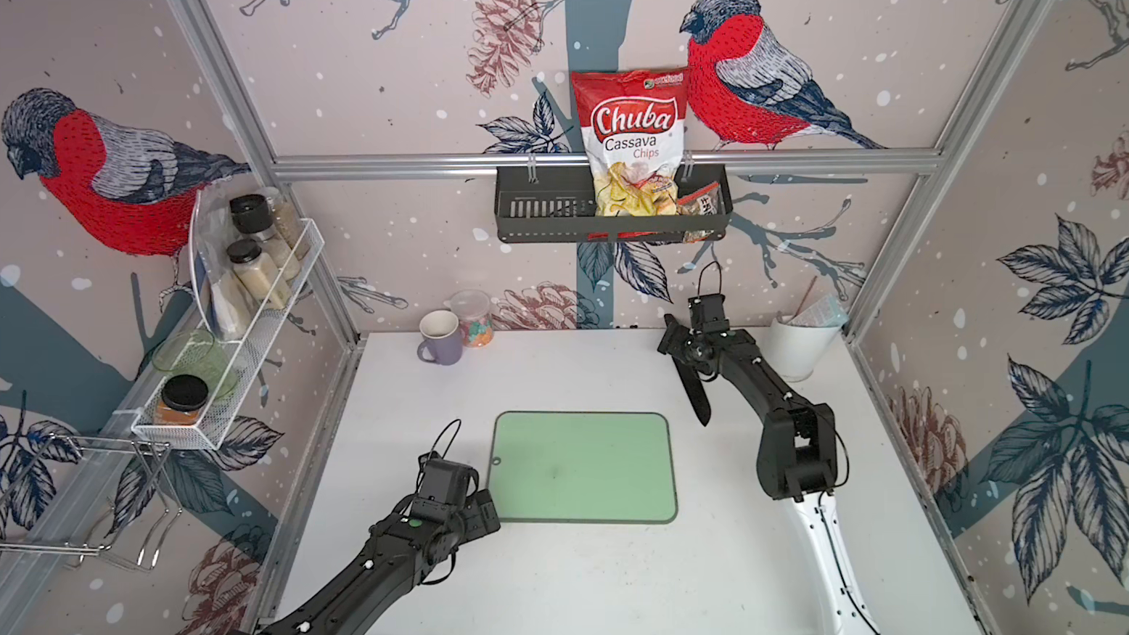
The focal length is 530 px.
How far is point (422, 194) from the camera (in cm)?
102.5
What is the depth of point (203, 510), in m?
0.806
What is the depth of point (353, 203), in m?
1.023
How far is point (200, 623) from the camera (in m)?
0.789
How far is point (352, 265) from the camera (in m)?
1.130
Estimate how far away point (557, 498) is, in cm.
95.9
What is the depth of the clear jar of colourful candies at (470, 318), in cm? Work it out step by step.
Actual span ≈ 13.0 cm
Opposite edges: (470, 289), (470, 347)
Span in the image = 347 − 289 = 58 px
Depth = focal length × actual span ÷ span in the image = 530 × 13.0 ÷ 58 = 118.8 cm
